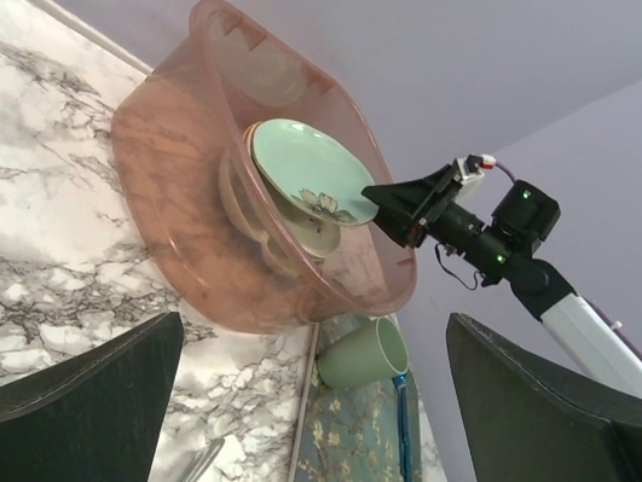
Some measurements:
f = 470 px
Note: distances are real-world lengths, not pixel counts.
Operator: how far away is the point at (636, 145) from the point at (518, 195)
Robot: 0.47 meters
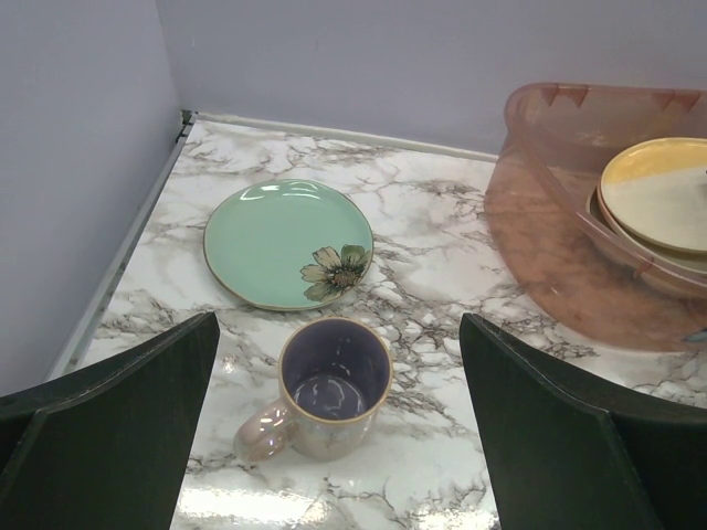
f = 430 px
Operator: how far away is the point at (546, 410) from the point at (494, 251)
Robot: 0.51 meters
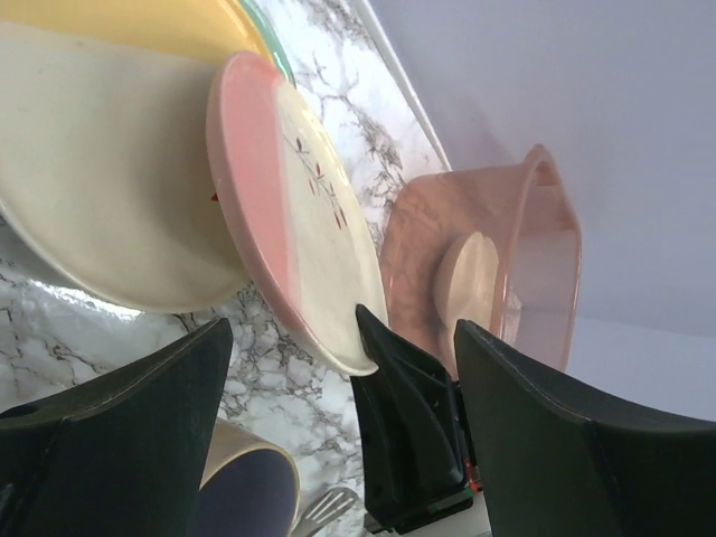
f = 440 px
Operator: how far away is the point at (28, 285) from the point at (686, 446)
Robot: 0.28 meters
